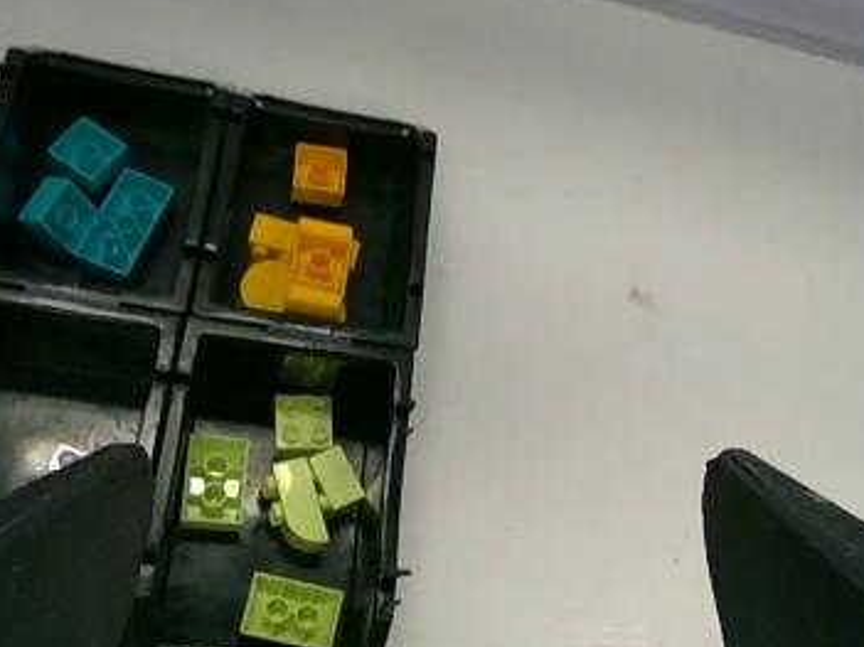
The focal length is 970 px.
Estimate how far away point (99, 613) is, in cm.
12.9
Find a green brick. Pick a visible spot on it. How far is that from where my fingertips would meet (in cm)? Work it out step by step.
Where the fingertips would meet: at (419, 467), depth ≈ 14.9 cm
Green brick: at (286, 611), depth ≈ 49.3 cm
Forward = object depth − fingertip depth = 49.3 − 14.9 = 34.4 cm
Right of the fingertips ≈ -8.1 cm
Down from the fingertips ≈ 11.3 cm
Total distance = √(forward² + right² + down²) = √(34.4² + (-8.1)² + 11.3²) = 37.1 cm
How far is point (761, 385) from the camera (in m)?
0.647
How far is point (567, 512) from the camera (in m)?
0.579
